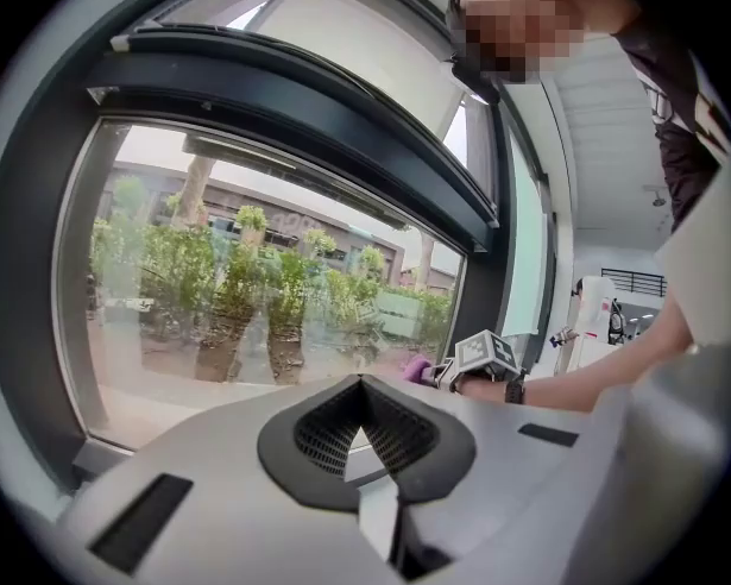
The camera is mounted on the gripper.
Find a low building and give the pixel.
289,213
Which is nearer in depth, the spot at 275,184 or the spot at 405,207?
spot at 275,184
